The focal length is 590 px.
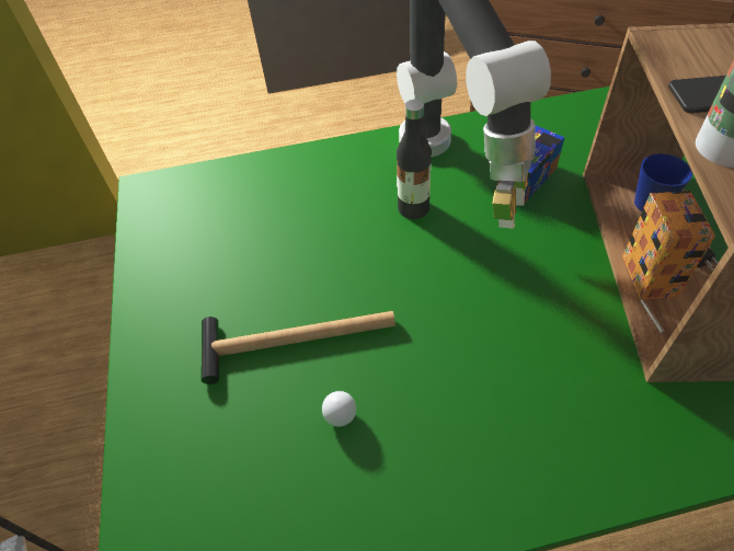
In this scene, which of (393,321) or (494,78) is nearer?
(494,78)

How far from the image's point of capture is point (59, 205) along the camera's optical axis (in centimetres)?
207.8

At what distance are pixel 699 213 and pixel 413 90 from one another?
1.725 feet

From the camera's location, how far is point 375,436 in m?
0.84

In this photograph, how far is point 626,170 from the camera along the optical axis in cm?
112.8

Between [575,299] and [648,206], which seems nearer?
[648,206]

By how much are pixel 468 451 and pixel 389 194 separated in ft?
1.75

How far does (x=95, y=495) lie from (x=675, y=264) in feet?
5.08

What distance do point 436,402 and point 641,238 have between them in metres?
0.42

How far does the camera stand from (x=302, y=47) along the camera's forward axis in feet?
8.55

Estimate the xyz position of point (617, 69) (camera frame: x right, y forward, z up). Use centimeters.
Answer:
(41.2, 96.3, 33.8)

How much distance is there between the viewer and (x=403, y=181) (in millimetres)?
1038

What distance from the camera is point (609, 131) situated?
1.06m

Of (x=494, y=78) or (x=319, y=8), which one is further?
(x=319, y=8)

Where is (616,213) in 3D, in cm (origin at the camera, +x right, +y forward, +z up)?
(45.7, 107.0, 11.4)

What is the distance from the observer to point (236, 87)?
110.09 inches

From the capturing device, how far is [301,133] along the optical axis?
8.381 feet
